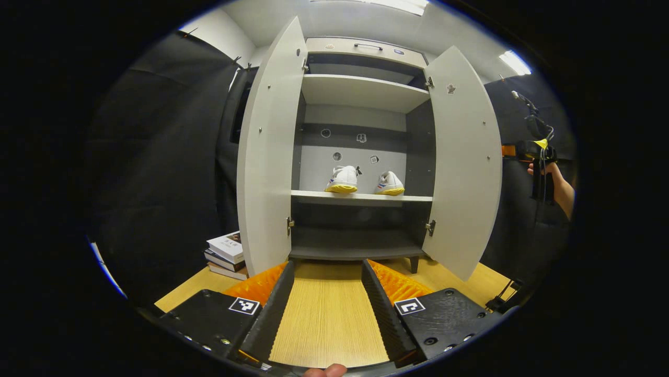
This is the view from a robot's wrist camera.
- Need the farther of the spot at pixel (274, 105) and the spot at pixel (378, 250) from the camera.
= spot at pixel (378, 250)
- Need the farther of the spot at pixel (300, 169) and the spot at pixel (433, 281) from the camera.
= spot at pixel (300, 169)
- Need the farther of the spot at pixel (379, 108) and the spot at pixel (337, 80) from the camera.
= spot at pixel (379, 108)
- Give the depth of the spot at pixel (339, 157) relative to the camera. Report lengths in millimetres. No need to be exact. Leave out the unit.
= 704
